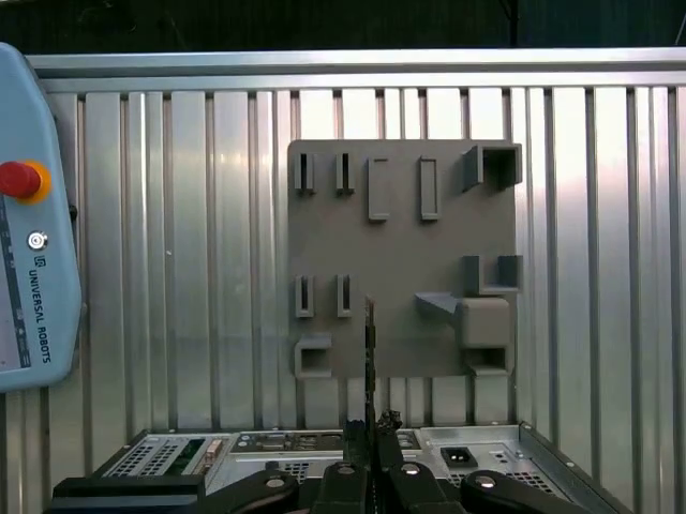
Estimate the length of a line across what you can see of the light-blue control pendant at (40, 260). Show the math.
Physical size ~ 25.1 cm
Edges: (40, 89), (40, 386)
Apparent size = 386 - 89 = 297 px
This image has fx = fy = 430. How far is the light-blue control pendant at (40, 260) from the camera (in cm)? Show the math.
Distance = focal length * physical size / apparent size = 430 * 25.1 / 297 = 36.3 cm
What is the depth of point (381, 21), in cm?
117.4
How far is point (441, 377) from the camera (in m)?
0.396
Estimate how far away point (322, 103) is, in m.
0.391
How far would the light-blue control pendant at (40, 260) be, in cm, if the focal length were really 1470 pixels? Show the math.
Distance = focal length * physical size / apparent size = 1470 * 25.1 / 297 = 124.2 cm
